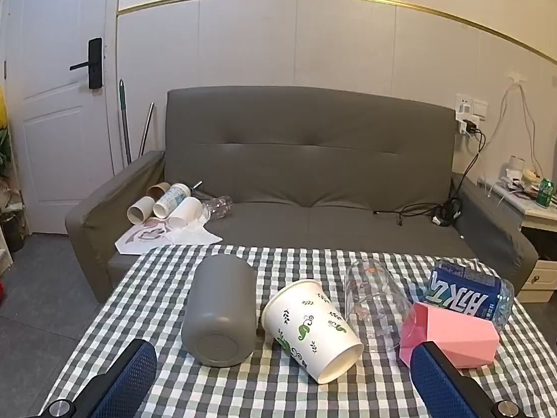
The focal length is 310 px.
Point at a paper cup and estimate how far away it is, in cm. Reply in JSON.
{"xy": [300, 318], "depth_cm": 26.7}
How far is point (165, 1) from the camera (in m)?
0.903
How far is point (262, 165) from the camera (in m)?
1.125
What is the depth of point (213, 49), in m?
1.025
